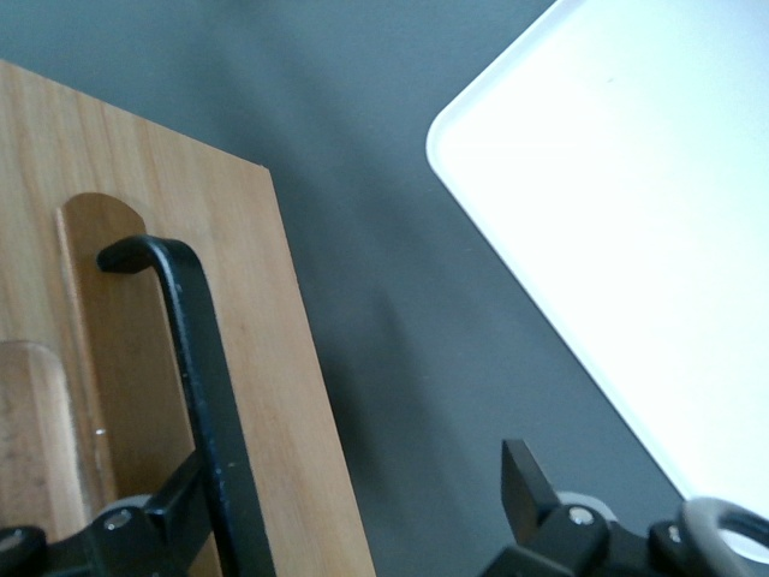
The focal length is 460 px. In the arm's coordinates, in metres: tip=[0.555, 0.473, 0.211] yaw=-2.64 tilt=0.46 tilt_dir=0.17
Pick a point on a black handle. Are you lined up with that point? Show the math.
Black handle: pixel (197, 360)
Going straight down, the gripper lands at: (502, 359)
Gap right in the image ≈ -0.027 m
Gap up in the image ≈ 0.033 m
Image right, in the arm's axes = (cos(yaw), sin(yaw)) = (cos(-2.64), sin(-2.64)) = (-0.877, -0.481)
Image up, in the arm's axes = (-sin(yaw), cos(yaw)) = (0.481, -0.877)
Move = gap right × image right + gap up × image up = -0.027 × (-0.877, -0.481) + 0.033 × (0.481, -0.877) = (0.040, -0.016) m
Goal = tip + move = (0.555, 0.473) + (0.040, -0.016) = (0.595, 0.457) m
Length of the move = √(0.040² + (-0.016)²) = 0.043 m
Lined up (within 0.02 m)? 0.043 ≥ 0.02, so no
